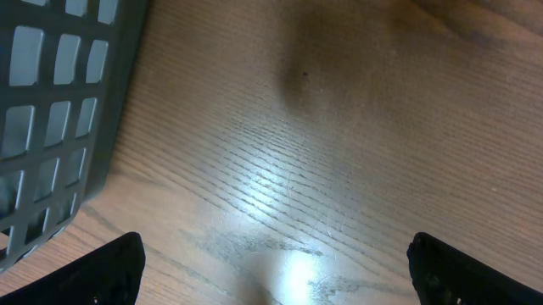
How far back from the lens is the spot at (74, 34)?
around 5.4 inches
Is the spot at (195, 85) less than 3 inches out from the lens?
no
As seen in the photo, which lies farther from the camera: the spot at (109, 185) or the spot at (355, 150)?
the spot at (109, 185)
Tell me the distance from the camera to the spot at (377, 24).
around 7.1 inches
